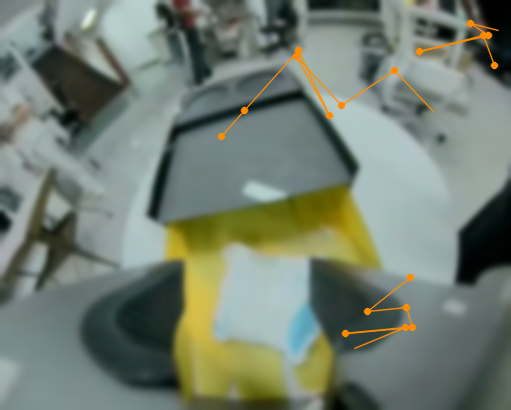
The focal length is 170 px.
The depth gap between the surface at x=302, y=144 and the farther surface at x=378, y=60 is 33.7 inches.
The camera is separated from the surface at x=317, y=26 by 101.5 inches.
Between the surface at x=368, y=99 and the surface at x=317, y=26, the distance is 137.3 inches.
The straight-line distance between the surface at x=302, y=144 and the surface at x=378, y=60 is 72.3 inches.
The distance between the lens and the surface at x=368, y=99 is 46.4 inches.
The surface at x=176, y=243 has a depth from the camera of 7.1 inches.
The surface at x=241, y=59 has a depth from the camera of 83.6 inches.
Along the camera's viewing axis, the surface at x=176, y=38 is 54.0 inches out.
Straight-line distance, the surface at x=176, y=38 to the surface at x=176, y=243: 99.7 inches.
